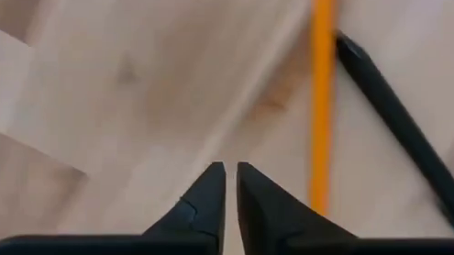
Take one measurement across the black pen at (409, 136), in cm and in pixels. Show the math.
True size ~ 1.0 cm
Endpoints: (401, 143), (420, 130)
Size in the image = sqrt((420 - 401)**2 + (143 - 130)**2) = 23 px
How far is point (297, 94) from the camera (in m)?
0.129
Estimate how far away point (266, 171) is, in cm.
13.9
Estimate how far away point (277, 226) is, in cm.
6.2
